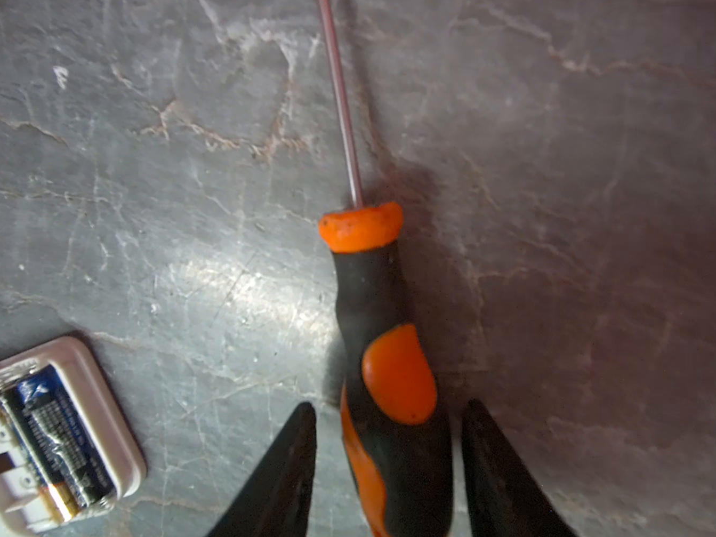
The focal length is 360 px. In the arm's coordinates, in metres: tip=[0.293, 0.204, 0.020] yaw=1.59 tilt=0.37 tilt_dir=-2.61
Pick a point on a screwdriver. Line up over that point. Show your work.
Screwdriver: at (395, 423)
Spot straight below the gripper: (379, 425)
Error right in the picture ≈ 0.005 m
Error up in the picture ≈ 0.011 m
Picture right, in the arm's axes = (cos(yaw), sin(yaw)) = (cos(1.59), sin(1.59)) = (-0.019, 1.000)
Picture up, in the arm's axes = (-sin(yaw), cos(yaw)) = (-1.000, -0.019)
Move = error right * picture right + error up * picture up = 0.005 * (-0.019, 1.000) + 0.011 * (-1.000, -0.019) = (-0.011, 0.005) m
Goal = tip + move = (0.293, 0.204) + (-0.011, 0.005) = (0.282, 0.209) m
Distance to move = sqrt((-0.011)^2 + 0.005^2) = 0.012 m
Lined up to begin with (within 0.02 m)? 0.012 < 0.02, so yes
